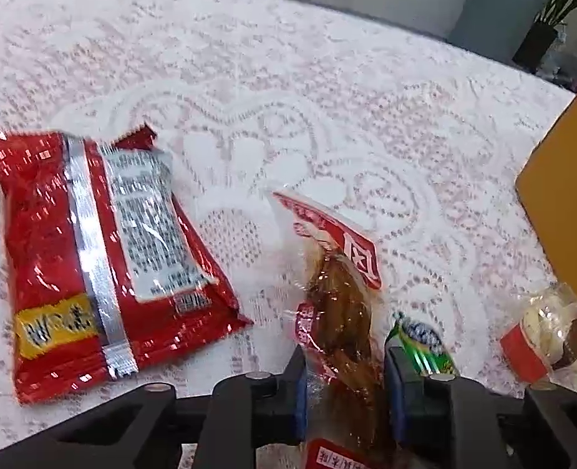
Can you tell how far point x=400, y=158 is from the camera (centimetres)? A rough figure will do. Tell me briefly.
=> 27 cm.
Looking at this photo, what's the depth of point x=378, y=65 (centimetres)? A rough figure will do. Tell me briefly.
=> 35 cm, roughly.
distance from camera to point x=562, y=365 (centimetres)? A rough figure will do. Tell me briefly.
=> I'd estimate 17 cm.
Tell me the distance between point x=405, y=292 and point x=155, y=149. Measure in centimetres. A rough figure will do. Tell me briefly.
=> roughly 13 cm
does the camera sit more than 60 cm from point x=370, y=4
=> Yes
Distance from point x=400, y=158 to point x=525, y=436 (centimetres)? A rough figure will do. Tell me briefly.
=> Best guess: 21 cm.
